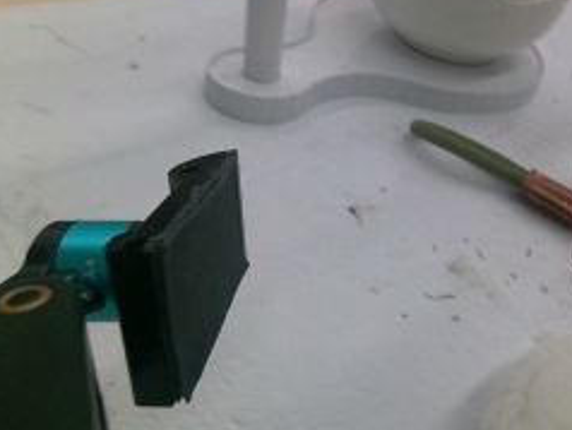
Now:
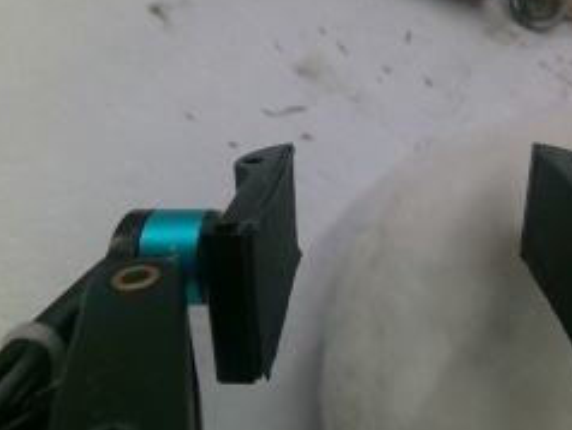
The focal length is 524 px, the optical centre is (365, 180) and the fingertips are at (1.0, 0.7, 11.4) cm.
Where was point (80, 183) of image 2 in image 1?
[302, 326]
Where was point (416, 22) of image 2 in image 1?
[535, 242]
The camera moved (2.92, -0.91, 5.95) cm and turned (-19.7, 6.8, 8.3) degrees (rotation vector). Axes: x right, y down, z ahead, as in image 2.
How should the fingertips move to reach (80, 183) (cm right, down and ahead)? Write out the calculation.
In image 1: (302, 326)
Lens distortion: small
With the camera's turn undone = (302, 326) rotated by (19.7, -6.8, -8.3) degrees = (250, 155)
Disparity in x = 250 - 80 = 170 px
Pixels from centre = 250 - 365 = -115 px
Depth = (focal length * move right - pixels from centre * move ahead) / disparity = (524 * 2.92 - (-115) * 5.95) / 170 = (1530.08 - (-684.25)) / 170 = 2214.33 / 170 = 13.0 cm
Right of the camera = (x - centre x) * depth / focal length = (80 - 365) * 13.0 / 524 = -7.1 cm
Down from the camera = (y - centre y) * depth / focal length = (183 - 180) * 13.0 / 524 = 0.1 cm
From the fingertips = (right, down, depth) - fingertips = (-7.1, 0.1, 13.0) - (1.0, 0.7, 11.4) = (-8.1, -0.6, 1.6) cm
Is that point where the fingertips would close? no
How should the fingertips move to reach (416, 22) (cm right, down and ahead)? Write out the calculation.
In image 1: (535, 242)
Lens distortion: small
With the camera's turn undone = (535, 242) rotated by (19.7, -6.8, -8.3) degrees = (466, 40)
Disparity in x = 466 - 416 = 50 px
Pixels from centre = 466 - 365 = 101 px
Depth = (focal length * move right - pixels from centre * move ahead) / disparity = (524 * 2.92 - 101 * 5.95) / 50 = (1530.08 - 600.95) / 50 = 929.13 / 50 = 18.6 cm
Right of the camera = (x - centre x) * depth / focal length = (416 - 365) * 18.6 / 524 = 1.8 cm
Down from the camera = (y - centre y) * depth / focal length = (22 - 180) * 18.6 / 524 = -5.6 cm
From the fingertips = (right, down, depth) - fingertips = (1.8, -5.6, 18.6) - (1.0, 0.7, 11.4) = (0.8, -6.3, 7.2) cm
Is that point where the fingertips would close? no
